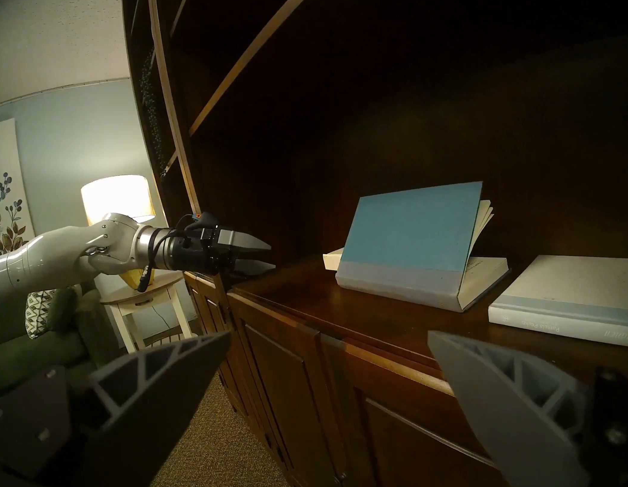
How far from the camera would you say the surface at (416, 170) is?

roughly 54.9 centimeters

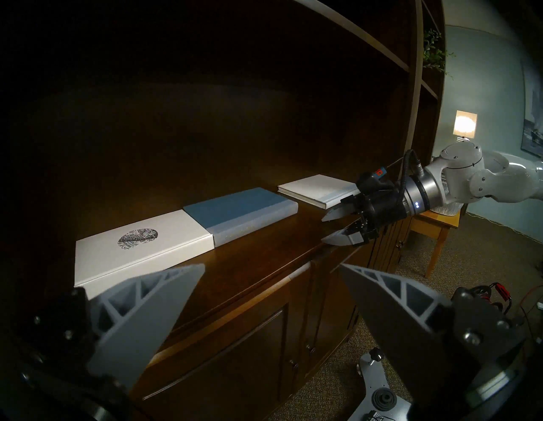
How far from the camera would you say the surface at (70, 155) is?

roughly 30.2 centimeters

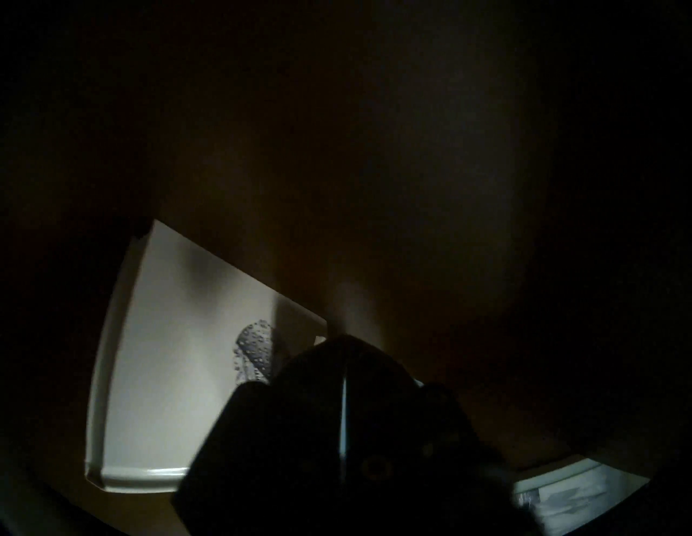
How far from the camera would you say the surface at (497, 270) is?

roughly 29.1 centimeters

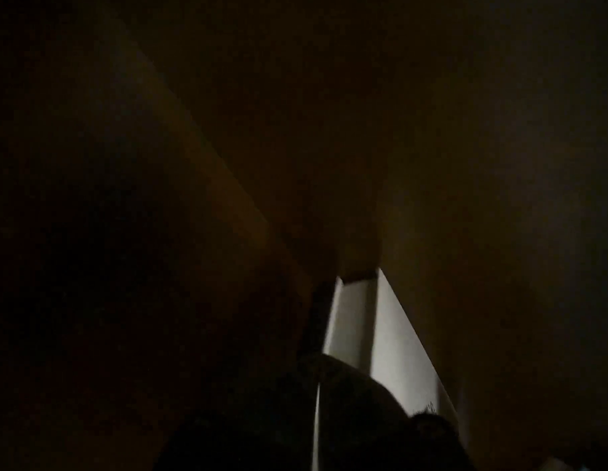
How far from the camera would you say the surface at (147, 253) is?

roughly 11.6 centimeters

